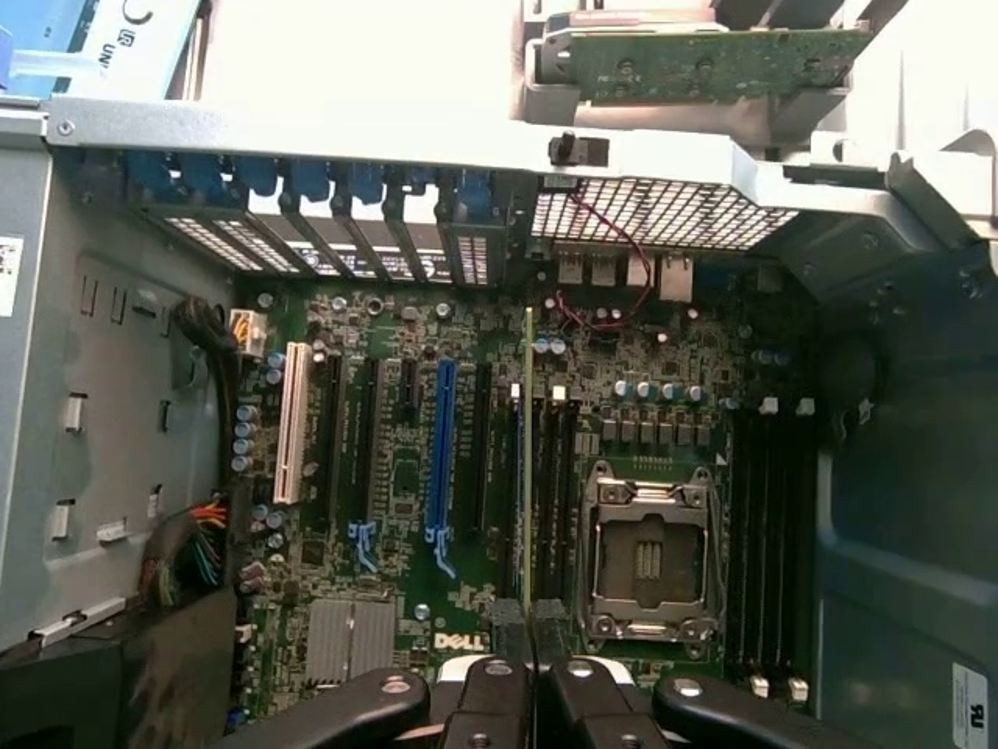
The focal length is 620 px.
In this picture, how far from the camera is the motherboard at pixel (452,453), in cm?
33.8

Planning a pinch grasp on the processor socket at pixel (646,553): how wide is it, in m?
0.073

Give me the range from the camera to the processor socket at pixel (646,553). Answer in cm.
33.2

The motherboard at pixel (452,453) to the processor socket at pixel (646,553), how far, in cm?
11.8

